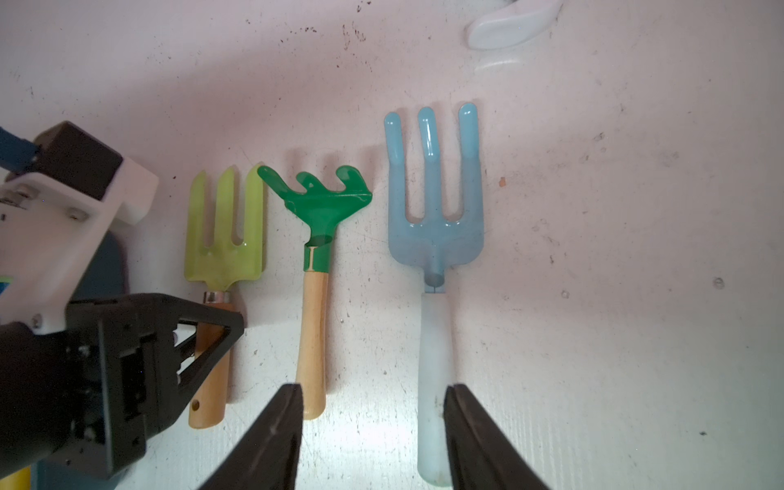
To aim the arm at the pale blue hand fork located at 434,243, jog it 34 millimeters right and 6 millimeters up.
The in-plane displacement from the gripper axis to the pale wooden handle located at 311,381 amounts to 46 millimeters left and 67 millimeters down.
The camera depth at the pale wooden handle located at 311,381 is 180 millimeters.
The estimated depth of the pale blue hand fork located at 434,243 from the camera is 184 millimeters.
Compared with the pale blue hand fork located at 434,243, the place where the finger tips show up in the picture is lower.
